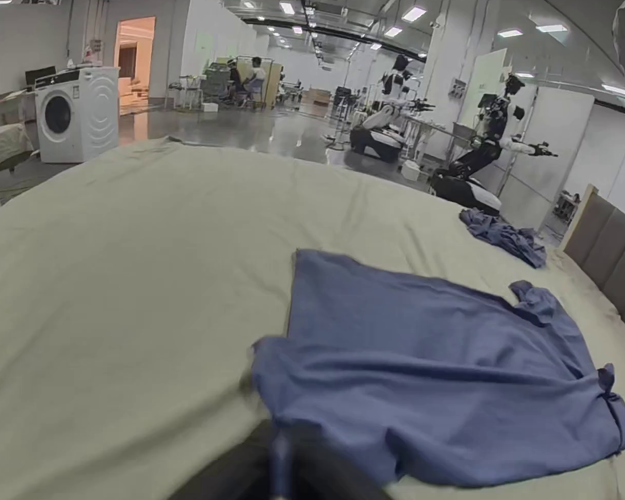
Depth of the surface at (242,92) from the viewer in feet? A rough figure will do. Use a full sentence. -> The range from the camera to the surface at (242,92) is 19 ft.
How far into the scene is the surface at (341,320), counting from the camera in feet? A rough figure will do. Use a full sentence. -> By my estimate, the surface at (341,320) is 1 ft from the camera.
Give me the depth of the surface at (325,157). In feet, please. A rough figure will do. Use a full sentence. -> In this image, the depth of the surface at (325,157) is roughly 11 ft.
